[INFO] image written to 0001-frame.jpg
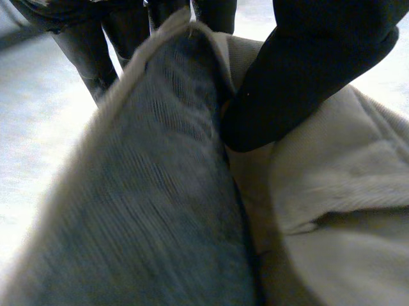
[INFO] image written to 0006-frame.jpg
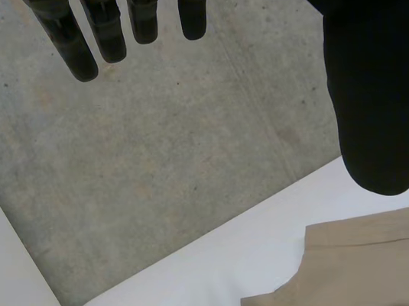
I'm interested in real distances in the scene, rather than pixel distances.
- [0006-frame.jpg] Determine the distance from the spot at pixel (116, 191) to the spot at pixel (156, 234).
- roughly 125 millimeters
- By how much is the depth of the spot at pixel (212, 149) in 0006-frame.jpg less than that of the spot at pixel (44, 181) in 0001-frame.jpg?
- 101 millimeters
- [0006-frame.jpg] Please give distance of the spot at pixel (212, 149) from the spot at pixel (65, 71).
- roughly 344 millimeters
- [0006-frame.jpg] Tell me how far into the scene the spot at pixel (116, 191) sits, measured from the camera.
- roughly 631 millimeters
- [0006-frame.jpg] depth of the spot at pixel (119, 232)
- roughly 636 millimeters
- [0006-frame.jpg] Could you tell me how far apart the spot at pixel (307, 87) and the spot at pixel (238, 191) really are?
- roughly 283 millimeters
